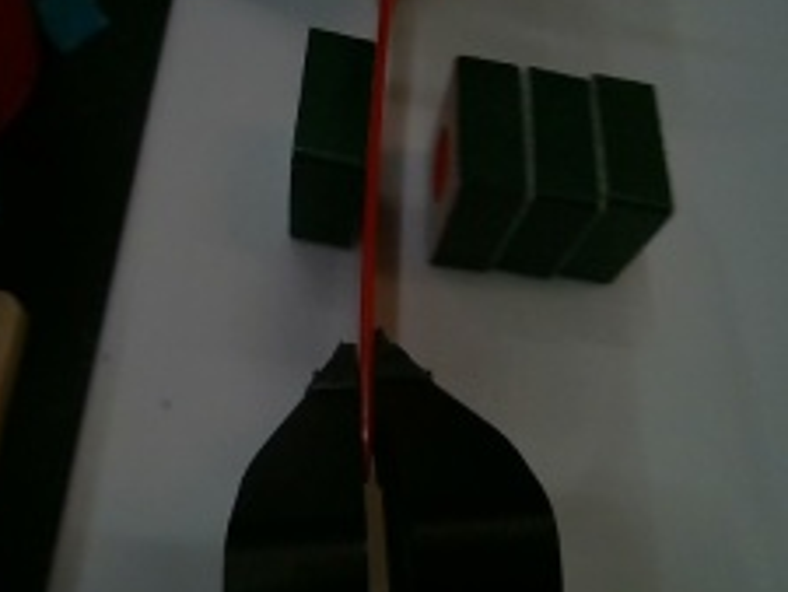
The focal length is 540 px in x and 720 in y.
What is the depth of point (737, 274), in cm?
16.8
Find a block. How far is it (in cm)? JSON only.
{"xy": [334, 99], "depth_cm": 13.6}
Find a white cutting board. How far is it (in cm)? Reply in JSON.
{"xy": [649, 408], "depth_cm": 15.3}
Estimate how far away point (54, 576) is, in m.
0.127
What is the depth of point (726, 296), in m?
0.166
